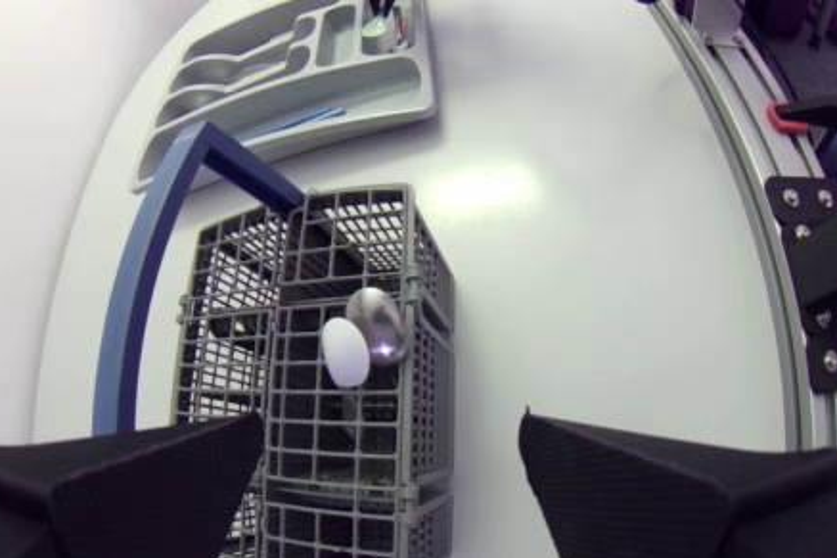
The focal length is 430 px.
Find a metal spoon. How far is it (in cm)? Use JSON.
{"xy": [372, 309], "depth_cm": 18.3}
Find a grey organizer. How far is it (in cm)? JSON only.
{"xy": [328, 553], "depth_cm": 18.5}
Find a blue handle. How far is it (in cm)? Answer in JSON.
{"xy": [205, 146], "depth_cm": 16.3}
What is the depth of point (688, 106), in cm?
29.5
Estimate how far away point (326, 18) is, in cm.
43.5
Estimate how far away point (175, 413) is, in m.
0.230
